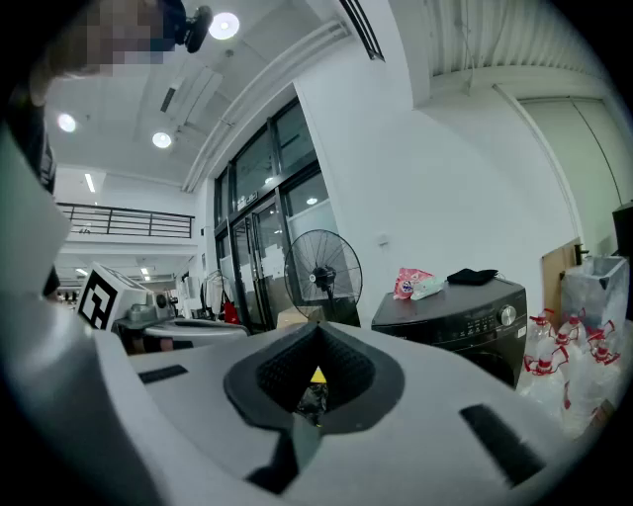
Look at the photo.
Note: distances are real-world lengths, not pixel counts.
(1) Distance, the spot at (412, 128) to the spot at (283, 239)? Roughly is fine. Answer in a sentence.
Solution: My estimate is 2.1 m.
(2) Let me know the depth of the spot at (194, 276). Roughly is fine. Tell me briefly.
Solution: 3.7 m or so.
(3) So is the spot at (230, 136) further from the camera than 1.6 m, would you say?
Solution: Yes.
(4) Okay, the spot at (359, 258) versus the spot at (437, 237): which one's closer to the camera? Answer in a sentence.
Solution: The spot at (437, 237) is the nearer one.
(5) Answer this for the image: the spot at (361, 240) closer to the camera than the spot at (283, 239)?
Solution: Yes.
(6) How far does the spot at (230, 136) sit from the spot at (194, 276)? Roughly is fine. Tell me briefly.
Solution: Best guess: 3.9 m.
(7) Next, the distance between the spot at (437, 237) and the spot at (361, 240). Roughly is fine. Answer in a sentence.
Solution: It comes to 0.6 m.
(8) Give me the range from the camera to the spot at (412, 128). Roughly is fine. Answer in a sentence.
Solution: I'd estimate 1.0 m.
